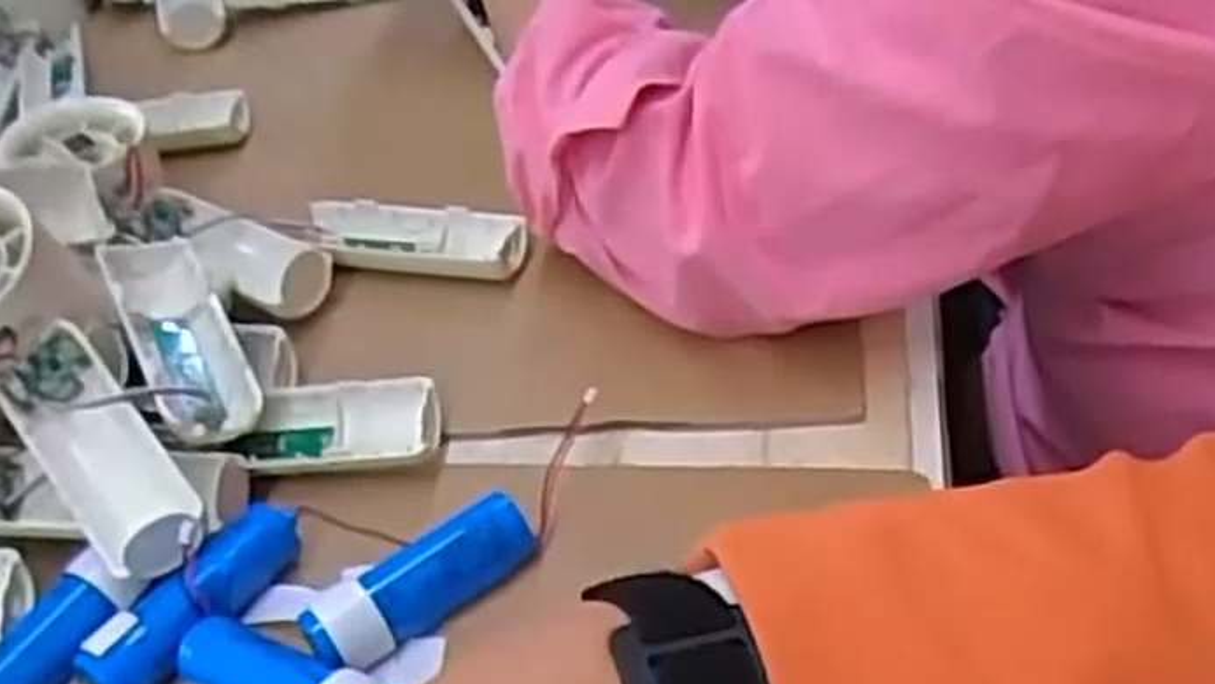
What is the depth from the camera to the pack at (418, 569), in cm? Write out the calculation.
Opposite edges: (311, 649), (529, 521)
Real size parallel to the image plane ≈ 7.6 cm
Apparent size = sqrt((529 - 311)^2 + (649 - 521)^2) = 253 px
Focal length ≈ 1370 px
Depth = focal length * real size / apparent size = 1370 * 7.6 / 253 = 41.2 cm
